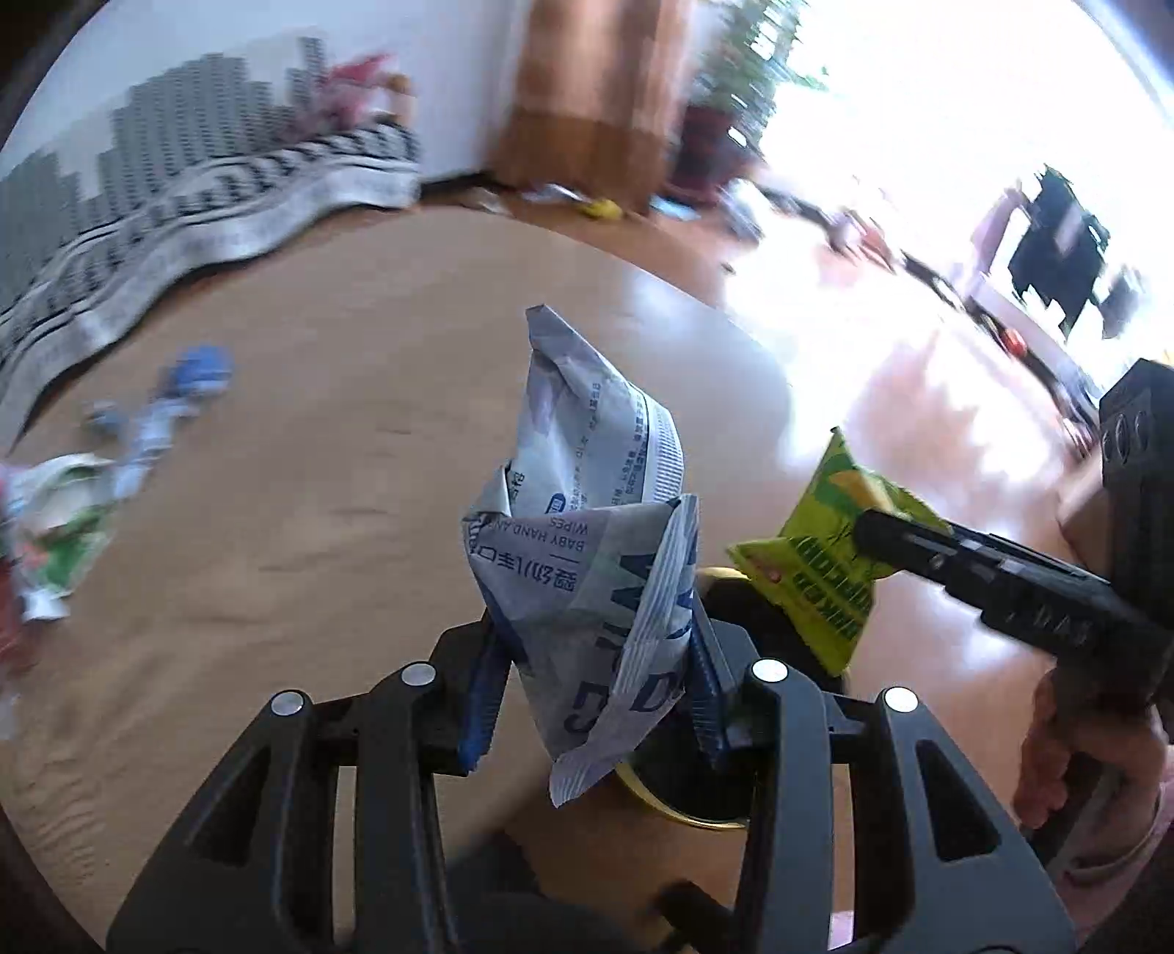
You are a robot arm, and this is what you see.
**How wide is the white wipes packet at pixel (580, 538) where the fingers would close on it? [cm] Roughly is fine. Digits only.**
5

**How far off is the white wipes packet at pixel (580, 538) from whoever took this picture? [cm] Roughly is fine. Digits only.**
8

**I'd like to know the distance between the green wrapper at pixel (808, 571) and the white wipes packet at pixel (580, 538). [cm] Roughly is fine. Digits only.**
13

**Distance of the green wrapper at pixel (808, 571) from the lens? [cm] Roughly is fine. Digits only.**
17

